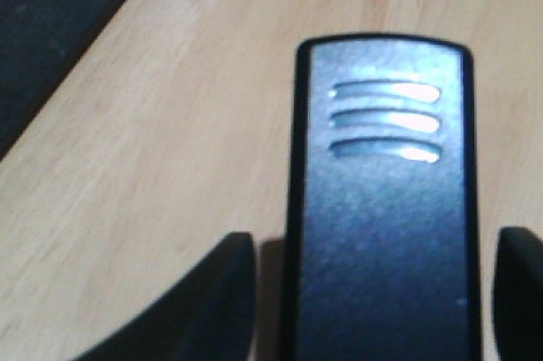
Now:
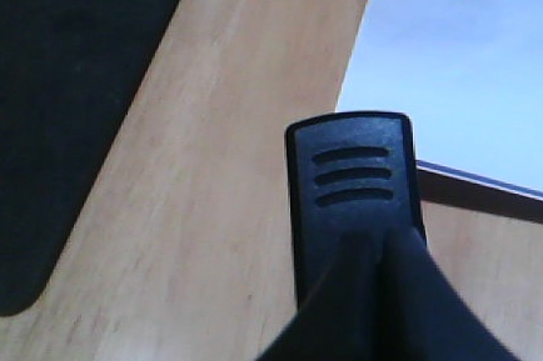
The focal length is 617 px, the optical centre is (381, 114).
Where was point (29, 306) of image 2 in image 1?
out of view
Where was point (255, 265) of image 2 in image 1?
hidden
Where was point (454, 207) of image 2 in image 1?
hidden
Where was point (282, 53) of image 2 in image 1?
[272, 28]
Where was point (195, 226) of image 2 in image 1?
[134, 214]
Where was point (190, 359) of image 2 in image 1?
out of view
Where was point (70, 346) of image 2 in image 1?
out of view
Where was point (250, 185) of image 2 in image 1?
[213, 172]
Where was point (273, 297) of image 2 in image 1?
hidden
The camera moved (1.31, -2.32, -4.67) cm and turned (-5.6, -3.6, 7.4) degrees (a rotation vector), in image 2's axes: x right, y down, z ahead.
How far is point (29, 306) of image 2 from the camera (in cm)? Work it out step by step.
In image 1: out of view, so can't triangulate
Depth ~ 22.4 cm
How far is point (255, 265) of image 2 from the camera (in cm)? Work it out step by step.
In image 1: hidden, so can't triangulate
Depth ~ 22.8 cm
